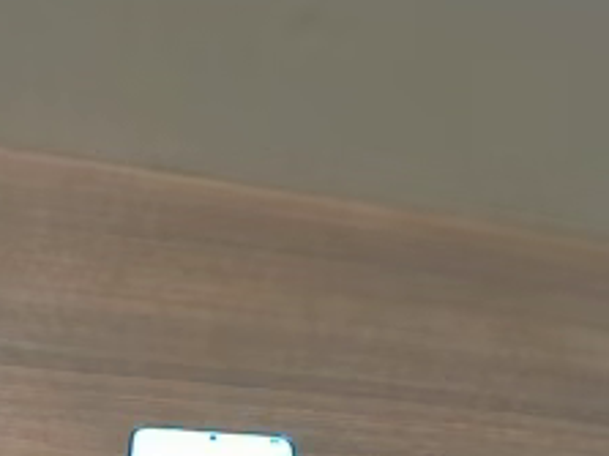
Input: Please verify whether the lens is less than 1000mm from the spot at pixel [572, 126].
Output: yes
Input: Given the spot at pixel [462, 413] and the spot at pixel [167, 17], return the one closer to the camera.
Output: the spot at pixel [462, 413]
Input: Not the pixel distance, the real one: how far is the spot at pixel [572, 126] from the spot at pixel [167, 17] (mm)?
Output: 284mm
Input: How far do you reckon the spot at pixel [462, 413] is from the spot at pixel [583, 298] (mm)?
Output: 173mm
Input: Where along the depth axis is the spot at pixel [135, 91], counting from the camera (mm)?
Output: 603mm
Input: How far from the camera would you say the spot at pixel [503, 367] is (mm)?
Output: 474mm
